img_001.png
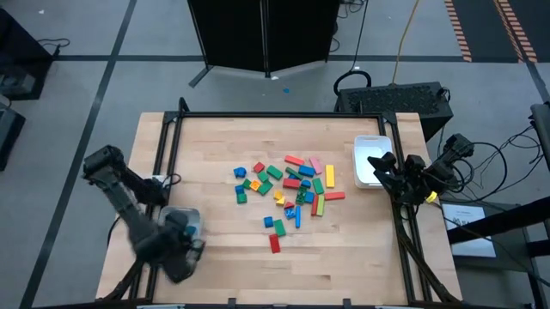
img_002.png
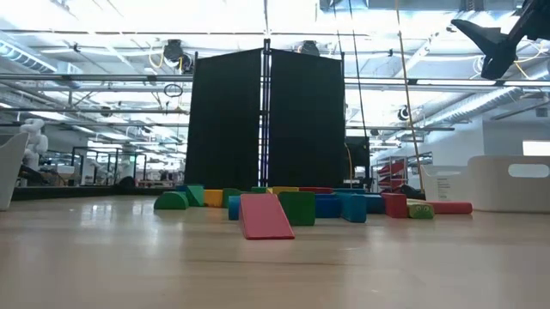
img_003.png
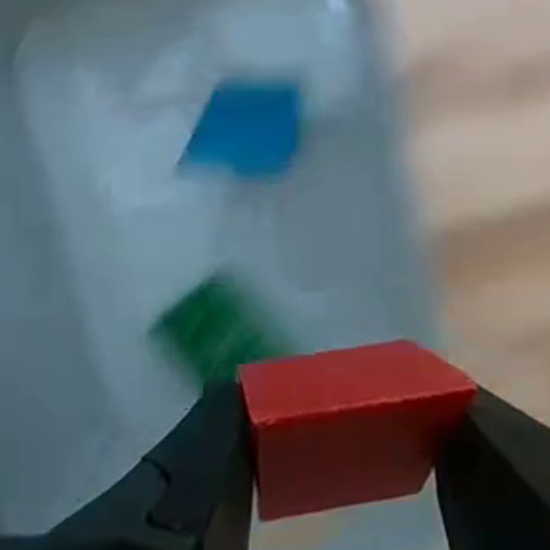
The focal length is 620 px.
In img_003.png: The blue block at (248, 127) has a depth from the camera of 22.2 cm.
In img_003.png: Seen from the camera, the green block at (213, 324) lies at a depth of 24.0 cm.
